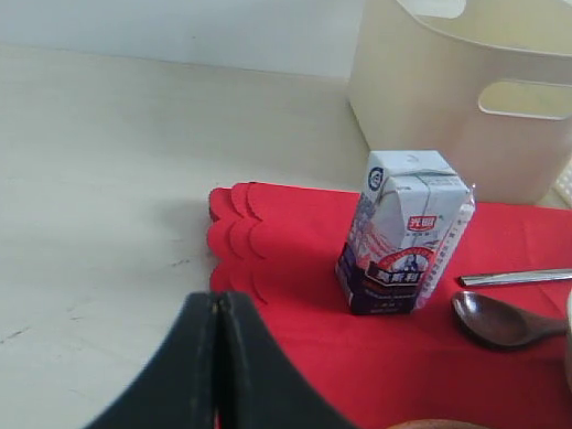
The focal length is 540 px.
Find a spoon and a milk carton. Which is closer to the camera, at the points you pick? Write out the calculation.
Spoon: pixel (497, 322), depth ≈ 35.1 cm
Milk carton: pixel (413, 197), depth ≈ 29.3 cm
Comparison: 29.3 < 35.1
Closer to the camera: milk carton
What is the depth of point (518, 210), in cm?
45.6
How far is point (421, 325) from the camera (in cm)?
34.8
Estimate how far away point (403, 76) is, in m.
0.462
